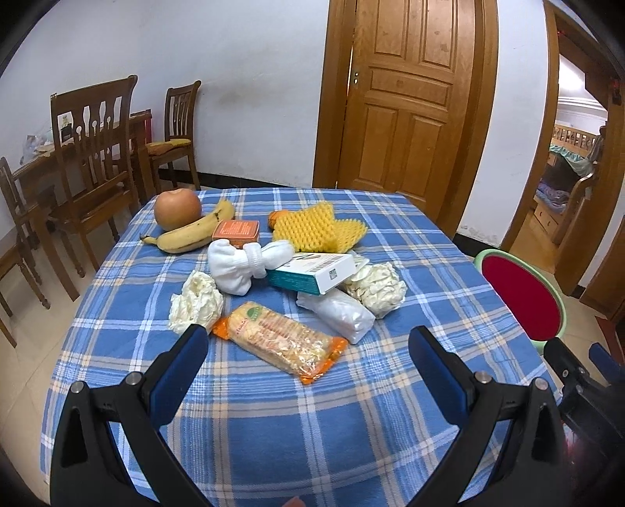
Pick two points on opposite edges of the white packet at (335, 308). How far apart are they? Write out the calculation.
Actual size ≈ 3.2 cm
Edges: (325, 322), (346, 294)
Apparent size = √((346 − 325)² + (322 − 294)²) = 35 px
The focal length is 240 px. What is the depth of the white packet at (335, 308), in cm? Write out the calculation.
Depth = focal length × actual size ÷ apparent size = 240 × 3.2 ÷ 35 = 21.9 cm
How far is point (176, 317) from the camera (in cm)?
17.0
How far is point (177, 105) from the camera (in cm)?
138.1
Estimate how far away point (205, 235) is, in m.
0.286
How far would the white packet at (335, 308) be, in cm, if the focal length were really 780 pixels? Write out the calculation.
Depth = focal length × actual size ÷ apparent size = 780 × 3.2 ÷ 35 = 71.3 cm
